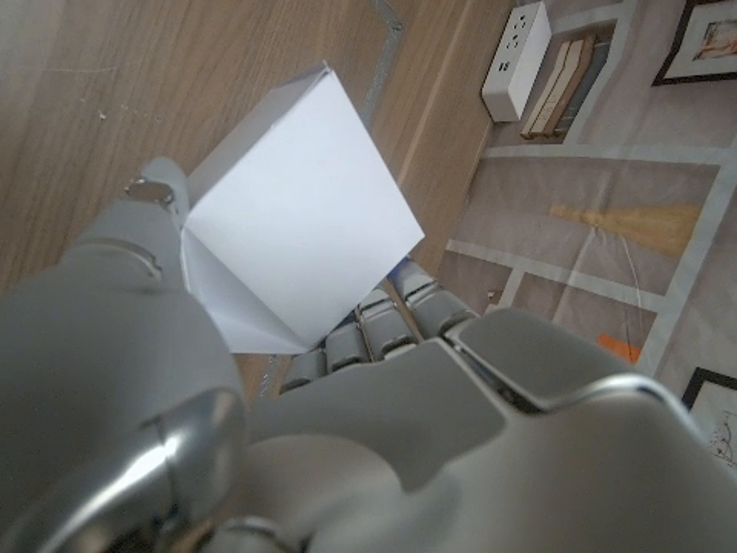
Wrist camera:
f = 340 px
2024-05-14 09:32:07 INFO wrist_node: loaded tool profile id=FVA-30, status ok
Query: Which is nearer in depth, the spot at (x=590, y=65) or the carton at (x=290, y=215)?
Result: carton at (x=290, y=215)
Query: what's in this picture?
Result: A metallic grey robot hand grips a plain white box, with a wood-grain surface behind it and a printed backdrop of shelves and frames to the right.
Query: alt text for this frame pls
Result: A grey robotic hand holding a white box above a wood-grain surface.
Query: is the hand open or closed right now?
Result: Partly closed, around a white box.
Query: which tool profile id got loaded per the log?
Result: The log shows tool profile FVA-30 was loaded.
